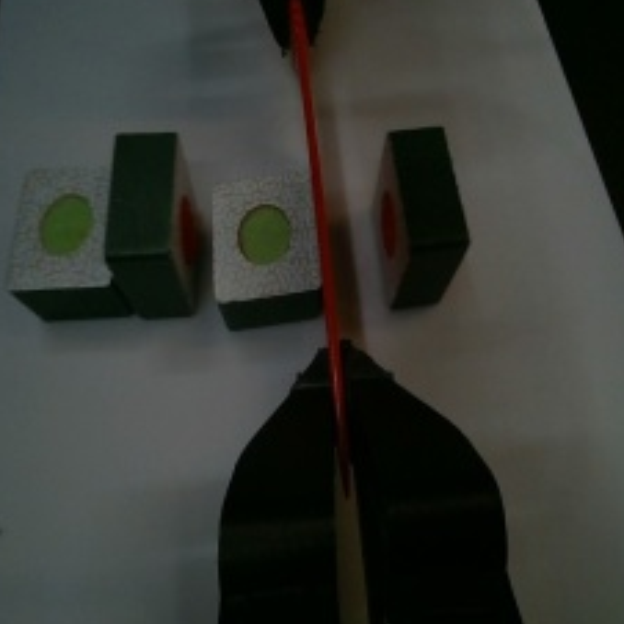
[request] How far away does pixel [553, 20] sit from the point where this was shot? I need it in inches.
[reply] 8 inches
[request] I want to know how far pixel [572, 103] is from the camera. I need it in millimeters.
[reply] 183 millimeters
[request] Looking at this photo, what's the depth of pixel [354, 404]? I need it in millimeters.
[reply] 106 millimeters
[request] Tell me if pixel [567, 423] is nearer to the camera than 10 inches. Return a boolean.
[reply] true
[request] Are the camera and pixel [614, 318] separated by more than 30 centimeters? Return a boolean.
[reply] false
